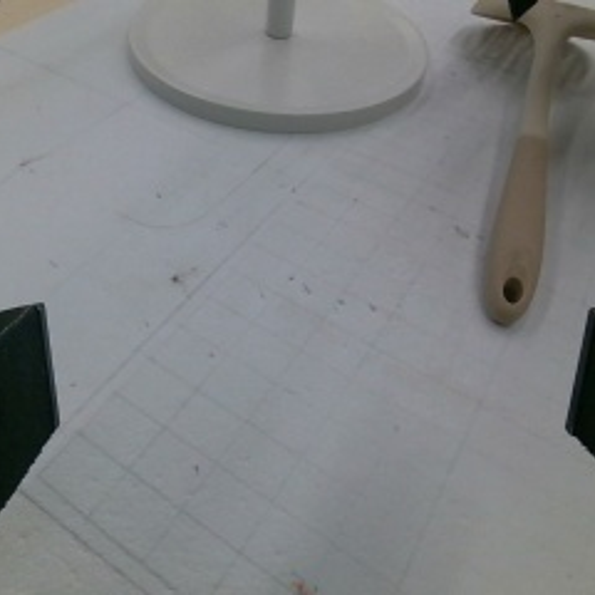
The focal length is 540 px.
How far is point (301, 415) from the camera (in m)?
0.208
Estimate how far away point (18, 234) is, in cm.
26.1
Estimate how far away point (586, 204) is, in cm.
29.8
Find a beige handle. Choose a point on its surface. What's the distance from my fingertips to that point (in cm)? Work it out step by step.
Where the fingertips would meet: at (304, 333), depth ≈ 11.4 cm
Beige handle: at (519, 231), depth ≈ 25.5 cm
Ahead = object depth − fingertip depth = 25.5 − 11.4 = 14.1 cm
Right of the fingertips ≈ 11.5 cm
Down from the fingertips ≈ -3.9 cm
Distance = √(ahead² + right² + down²) = √(14.1² + 11.5² + (-3.9)²) = 18.6 cm
